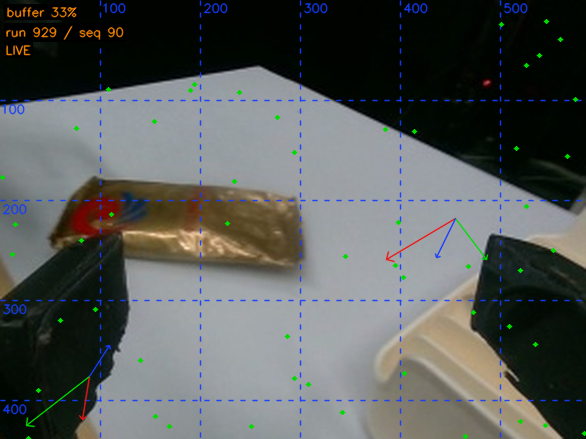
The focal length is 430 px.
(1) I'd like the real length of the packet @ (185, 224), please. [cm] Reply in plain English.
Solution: That's around 19.7 cm.
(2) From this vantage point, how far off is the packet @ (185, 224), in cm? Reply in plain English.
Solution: I'd say 34.1 cm.
